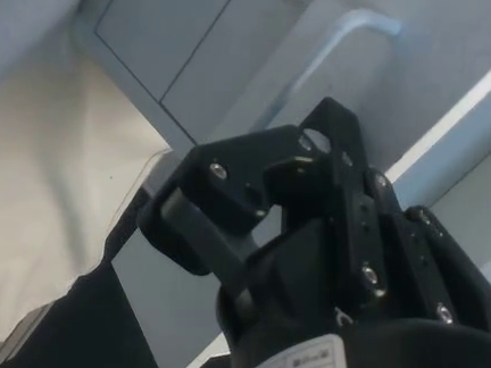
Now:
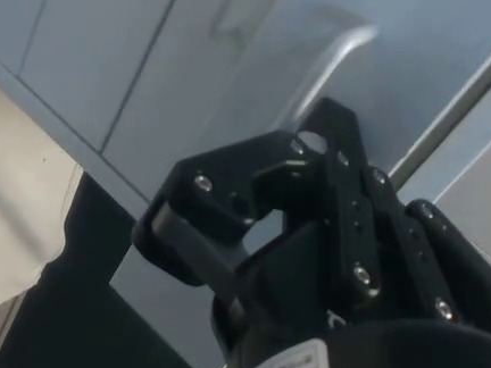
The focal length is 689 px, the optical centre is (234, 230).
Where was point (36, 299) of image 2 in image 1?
[57, 313]
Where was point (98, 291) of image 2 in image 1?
[115, 309]
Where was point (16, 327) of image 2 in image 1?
[35, 335]
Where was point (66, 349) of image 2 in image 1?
[79, 362]
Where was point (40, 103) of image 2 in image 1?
[175, 127]
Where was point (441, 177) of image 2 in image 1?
out of view
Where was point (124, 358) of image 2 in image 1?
out of view
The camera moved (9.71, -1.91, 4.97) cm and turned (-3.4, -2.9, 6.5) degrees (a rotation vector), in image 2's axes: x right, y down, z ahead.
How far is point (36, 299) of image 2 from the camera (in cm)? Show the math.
Same point in image 1: (57, 313)
Lens distortion: small
Corrected for the turn = (57, 313) rotated by (3.4, 2.9, -6.5) degrees = (103, 288)
Shift in x = 103 - 36 = 67 px
Pixels from centre = 103 - 234 = -131 px
Depth = (focal length * move right - pixels from centre * move ahead) / shift = (689 * 9.71 - (-131) * 4.97) / 67 = (6690.19 - (-651.07)) / 67 = 7341.26 / 67 = 109.6 cm
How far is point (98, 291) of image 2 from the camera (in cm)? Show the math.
Same point in image 1: (115, 309)
Lens distortion: small
Corrected for the turn = (115, 309) rotated by (3.4, 2.9, -6.5) degrees = (158, 278)
Shift in x = 158 - 98 = 60 px
Pixels from centre = 158 - 234 = -76 px
Depth = (focal length * move right - pixels from centre * move ahead) / shift = (689 * 9.71 - (-76) * 4.97) / 60 = (6690.19 - (-377.72)) / 60 = 7067.91 / 60 = 117.8 cm
